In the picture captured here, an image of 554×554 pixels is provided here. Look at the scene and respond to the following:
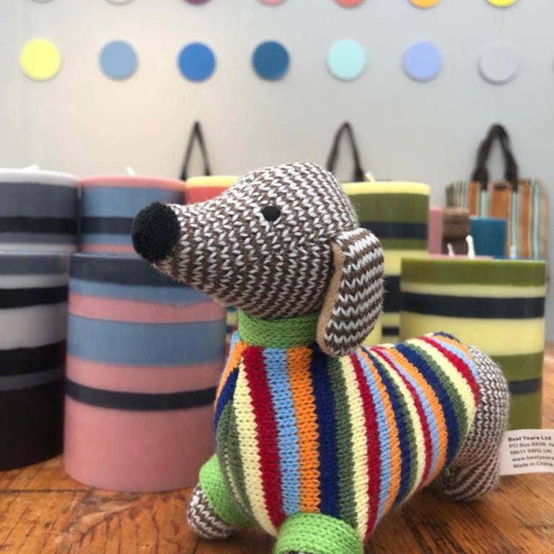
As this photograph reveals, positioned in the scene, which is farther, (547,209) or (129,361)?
(547,209)

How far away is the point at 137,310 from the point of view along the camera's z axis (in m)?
0.41

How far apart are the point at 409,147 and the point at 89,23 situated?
27.1 inches

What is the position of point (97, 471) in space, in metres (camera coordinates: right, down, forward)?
(-0.13, 0.14, 0.43)

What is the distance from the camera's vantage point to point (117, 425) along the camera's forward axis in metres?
0.42

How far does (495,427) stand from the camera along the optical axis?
1.26ft

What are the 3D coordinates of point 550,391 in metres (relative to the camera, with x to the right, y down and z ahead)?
(0.33, 0.14, 0.71)

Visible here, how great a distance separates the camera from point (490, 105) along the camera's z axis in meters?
1.21

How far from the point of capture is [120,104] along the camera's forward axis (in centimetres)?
118

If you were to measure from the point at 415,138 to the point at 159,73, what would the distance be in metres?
0.54

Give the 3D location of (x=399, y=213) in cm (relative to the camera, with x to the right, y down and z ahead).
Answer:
(10, -5, 49)

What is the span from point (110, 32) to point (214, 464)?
1.05 meters

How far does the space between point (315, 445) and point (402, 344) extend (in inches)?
4.6

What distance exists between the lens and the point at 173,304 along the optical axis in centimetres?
41

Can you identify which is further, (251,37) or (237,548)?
(251,37)

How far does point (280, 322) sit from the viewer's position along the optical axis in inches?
11.6

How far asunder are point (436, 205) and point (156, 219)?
1.05 metres

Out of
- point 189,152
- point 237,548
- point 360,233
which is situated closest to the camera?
point 360,233

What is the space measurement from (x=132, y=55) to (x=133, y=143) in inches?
6.8

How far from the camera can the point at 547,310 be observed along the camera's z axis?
1.26m

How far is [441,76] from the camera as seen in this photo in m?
1.20

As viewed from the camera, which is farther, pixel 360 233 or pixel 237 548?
pixel 237 548

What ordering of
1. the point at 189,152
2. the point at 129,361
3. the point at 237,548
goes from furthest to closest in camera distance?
the point at 189,152 → the point at 129,361 → the point at 237,548
